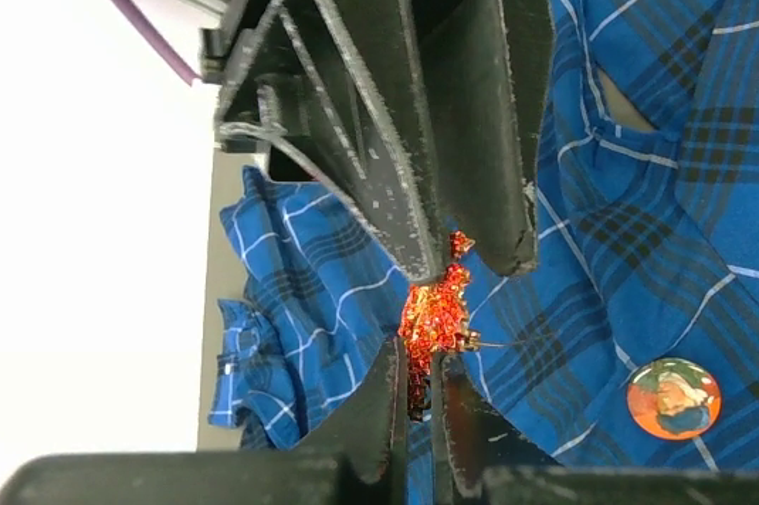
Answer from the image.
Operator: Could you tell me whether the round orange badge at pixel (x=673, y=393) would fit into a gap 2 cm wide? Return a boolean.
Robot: false
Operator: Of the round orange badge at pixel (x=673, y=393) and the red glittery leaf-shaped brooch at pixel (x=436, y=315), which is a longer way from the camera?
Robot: the round orange badge
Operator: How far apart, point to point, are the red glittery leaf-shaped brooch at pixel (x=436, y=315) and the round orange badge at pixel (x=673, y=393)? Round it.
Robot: 0.20 m
